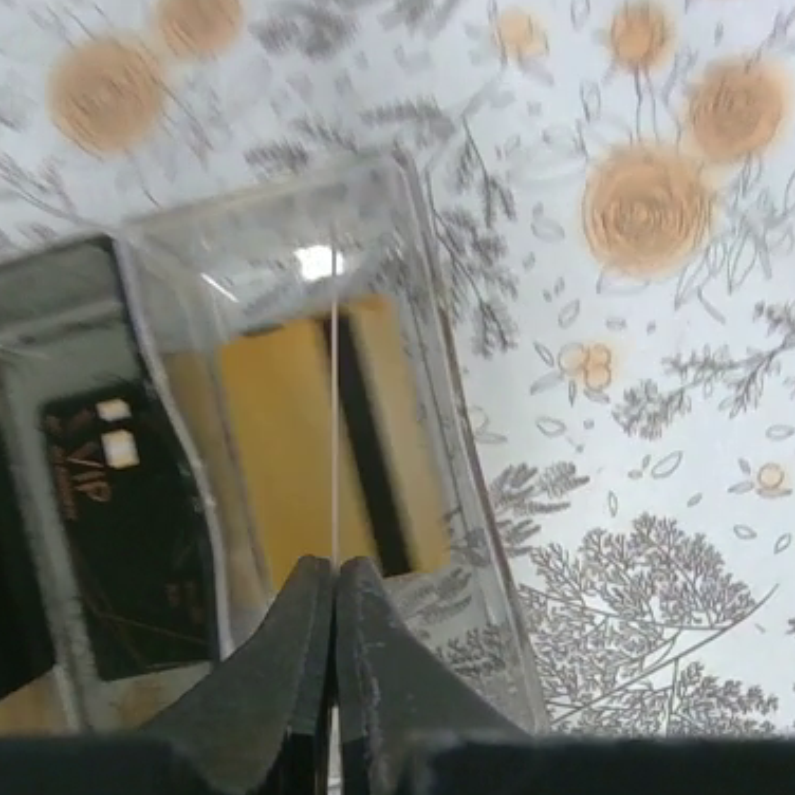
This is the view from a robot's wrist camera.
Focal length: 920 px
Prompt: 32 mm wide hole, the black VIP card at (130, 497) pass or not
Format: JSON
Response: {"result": false}

